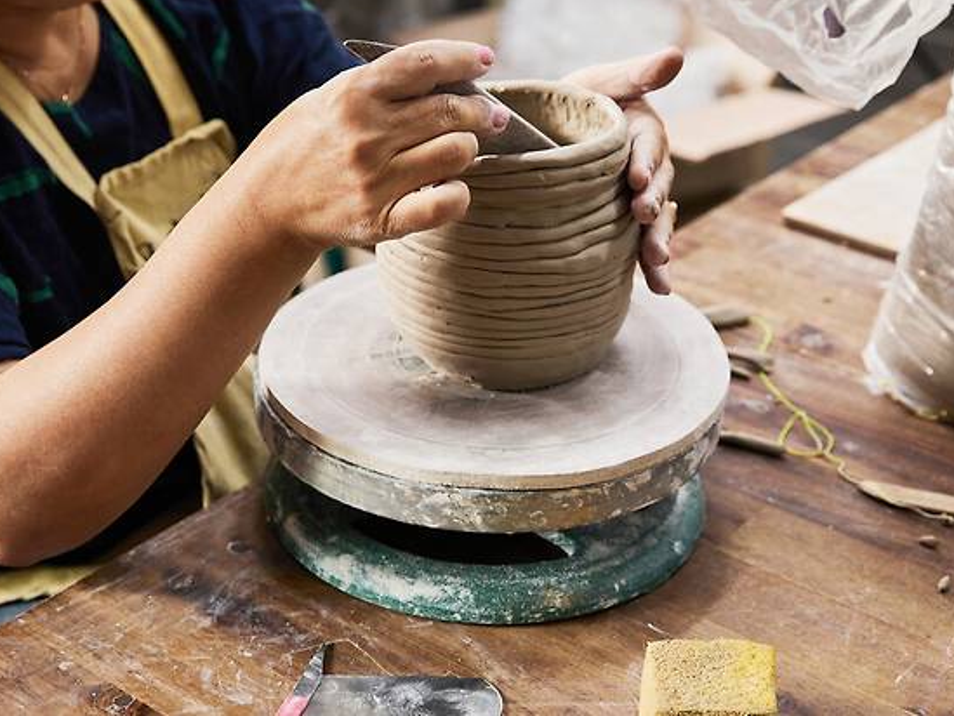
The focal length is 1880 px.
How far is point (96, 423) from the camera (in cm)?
99.6
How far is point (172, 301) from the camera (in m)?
0.987
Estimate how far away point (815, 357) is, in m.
1.263
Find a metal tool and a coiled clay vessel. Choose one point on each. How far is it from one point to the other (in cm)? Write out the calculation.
Metal tool: pixel (489, 143), depth ≈ 102.7 cm
Coiled clay vessel: pixel (527, 252), depth ≈ 101.1 cm
Difference in the image plane ≈ 6.4 cm
Depth difference = 102.7 - 101.1 = 1.6 cm
Straight-line distance = sqrt(difference in the image plane^2 + depth difference^2) = sqrt(6.4^2 + 1.6^2) = 6.6 cm
